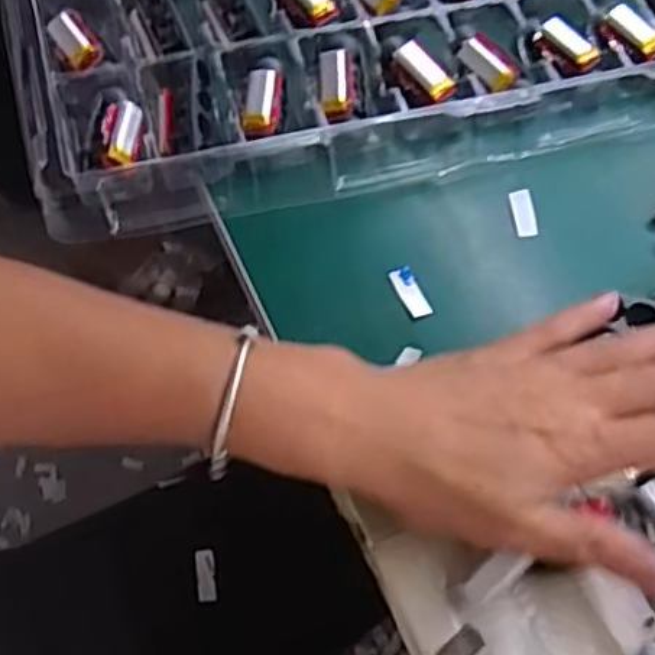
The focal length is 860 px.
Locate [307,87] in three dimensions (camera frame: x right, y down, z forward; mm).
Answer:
(-11, -130, 454)

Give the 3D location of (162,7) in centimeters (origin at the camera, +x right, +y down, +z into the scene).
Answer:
(-9.2, -17.9, 46.4)

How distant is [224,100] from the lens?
46.3 cm

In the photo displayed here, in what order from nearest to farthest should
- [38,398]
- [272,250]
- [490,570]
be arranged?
[38,398], [490,570], [272,250]

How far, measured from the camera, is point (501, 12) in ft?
1.595

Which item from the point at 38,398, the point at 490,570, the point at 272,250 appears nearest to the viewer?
the point at 38,398

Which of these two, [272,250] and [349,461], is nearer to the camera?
[349,461]

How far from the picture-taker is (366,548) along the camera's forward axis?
37.1cm

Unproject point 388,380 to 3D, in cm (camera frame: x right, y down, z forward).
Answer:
(2.4, 2.0, 35.0)

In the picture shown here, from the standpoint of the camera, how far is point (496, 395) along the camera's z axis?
0.348 metres

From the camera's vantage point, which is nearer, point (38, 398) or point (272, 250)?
point (38, 398)

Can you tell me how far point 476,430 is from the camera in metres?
0.335

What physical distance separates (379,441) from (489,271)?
14.3 cm

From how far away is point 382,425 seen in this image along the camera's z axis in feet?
1.079

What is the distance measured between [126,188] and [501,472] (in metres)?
0.232

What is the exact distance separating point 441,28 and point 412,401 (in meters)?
0.244

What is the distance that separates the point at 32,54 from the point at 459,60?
230mm

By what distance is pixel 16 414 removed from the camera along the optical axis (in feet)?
1.059

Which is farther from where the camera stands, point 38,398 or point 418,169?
point 418,169

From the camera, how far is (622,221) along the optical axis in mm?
463

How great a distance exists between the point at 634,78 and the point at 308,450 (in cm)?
28.2

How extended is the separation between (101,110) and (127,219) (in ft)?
0.191

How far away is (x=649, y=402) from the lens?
1.149 ft
